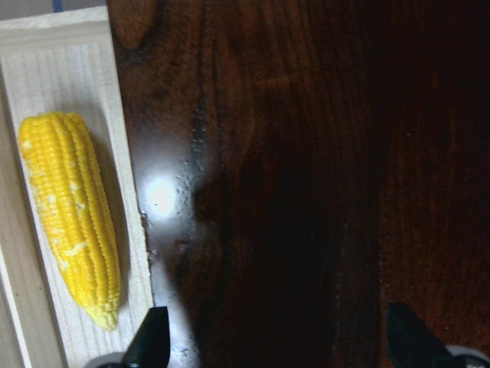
**Question:** how far do my fingers have to go to hit the corn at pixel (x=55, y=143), each way
(Unit: mm) Roughly is fine.
**Answer:** Left by 149 mm, up by 76 mm and forward by 100 mm

